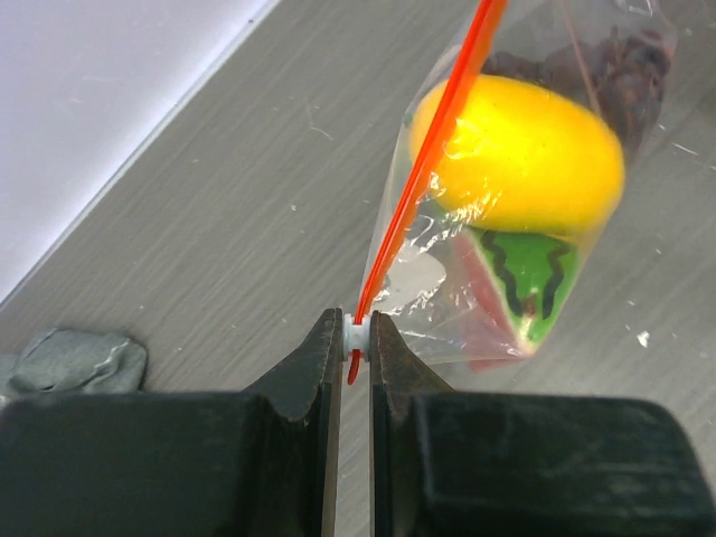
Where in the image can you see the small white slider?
(356, 331)

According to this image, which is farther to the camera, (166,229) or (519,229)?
(166,229)

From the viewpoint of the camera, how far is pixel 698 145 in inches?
13.25

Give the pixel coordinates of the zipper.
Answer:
(427,166)

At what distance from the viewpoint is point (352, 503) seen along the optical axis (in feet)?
1.181

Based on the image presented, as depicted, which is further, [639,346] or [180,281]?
[180,281]

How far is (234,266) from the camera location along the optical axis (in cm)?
44.7

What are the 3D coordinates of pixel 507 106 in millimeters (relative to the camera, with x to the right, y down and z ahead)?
(63, -69, 184)

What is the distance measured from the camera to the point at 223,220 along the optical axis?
465 millimetres

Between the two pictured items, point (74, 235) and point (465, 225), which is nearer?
point (465, 225)

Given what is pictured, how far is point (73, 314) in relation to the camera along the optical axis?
504 millimetres

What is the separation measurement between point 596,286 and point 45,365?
0.493m

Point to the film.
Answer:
(420, 281)

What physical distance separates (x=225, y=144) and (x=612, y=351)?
1.394 feet

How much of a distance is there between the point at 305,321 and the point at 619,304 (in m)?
0.260

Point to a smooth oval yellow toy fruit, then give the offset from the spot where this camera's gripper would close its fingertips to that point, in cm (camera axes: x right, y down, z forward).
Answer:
[520, 157], offset (7.0, -6.4, 3.2)

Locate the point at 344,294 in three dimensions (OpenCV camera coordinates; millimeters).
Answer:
(-13, 22, 403)

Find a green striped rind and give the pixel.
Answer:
(526, 285)

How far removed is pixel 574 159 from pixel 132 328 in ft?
1.496

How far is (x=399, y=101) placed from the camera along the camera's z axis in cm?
42.9

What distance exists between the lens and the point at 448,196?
18.9cm

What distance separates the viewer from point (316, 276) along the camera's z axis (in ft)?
1.364
